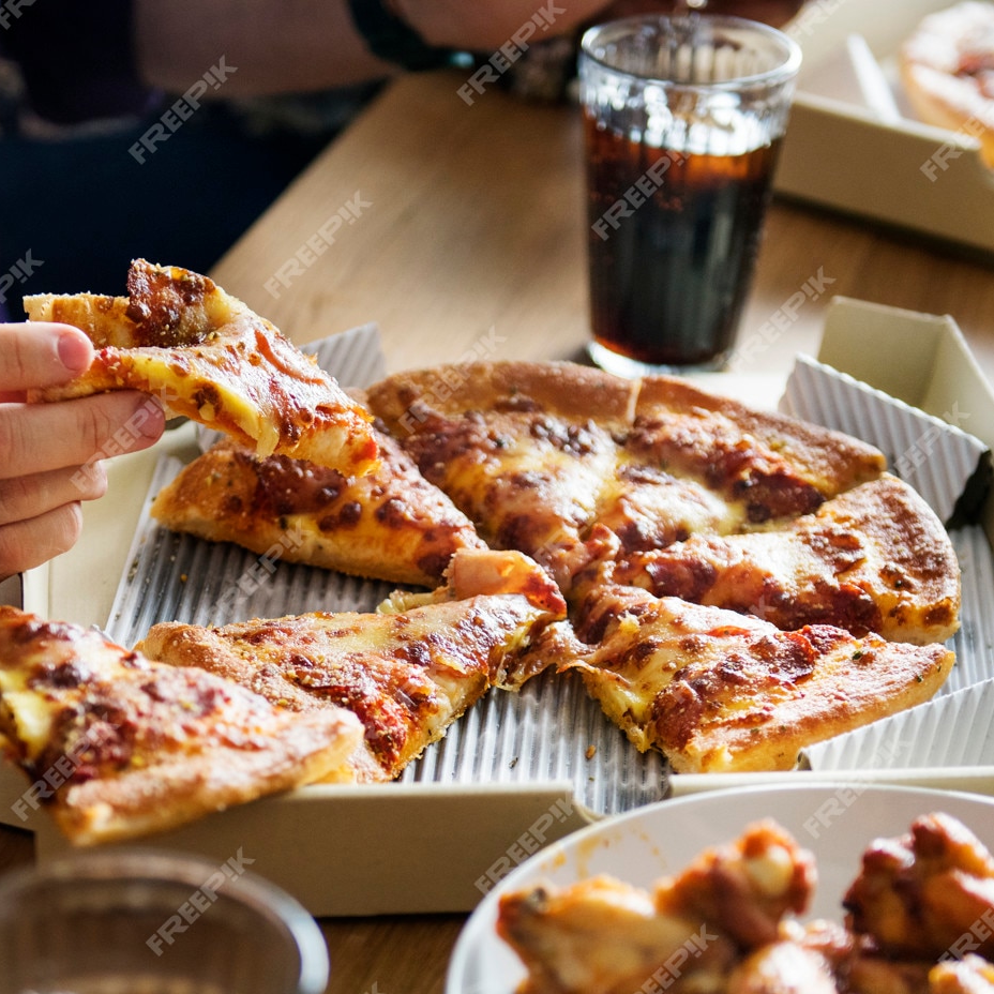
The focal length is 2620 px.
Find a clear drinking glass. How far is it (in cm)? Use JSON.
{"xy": [678, 183], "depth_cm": 102.0}
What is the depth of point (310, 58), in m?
1.27
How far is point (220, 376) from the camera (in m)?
0.88
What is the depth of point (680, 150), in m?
1.01
